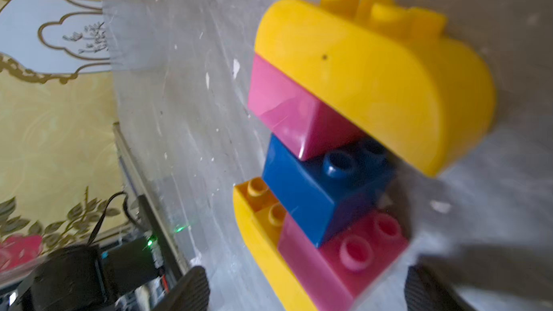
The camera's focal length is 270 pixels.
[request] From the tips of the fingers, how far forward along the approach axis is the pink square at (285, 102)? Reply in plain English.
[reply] Along where the gripper points, the separation between its tips and the pink square at (285, 102) is 0.3 in.
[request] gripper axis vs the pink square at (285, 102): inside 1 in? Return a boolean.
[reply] false
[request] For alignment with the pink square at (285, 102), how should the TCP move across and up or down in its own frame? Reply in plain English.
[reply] The alignment correction needed for the pink square at (285, 102) in gripper coordinates is 0.2 in to the left and 2.4 in up.
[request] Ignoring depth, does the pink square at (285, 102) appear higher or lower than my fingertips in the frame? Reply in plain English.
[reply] In the frame, the pink square at (285, 102) appears higher than the fingertips.
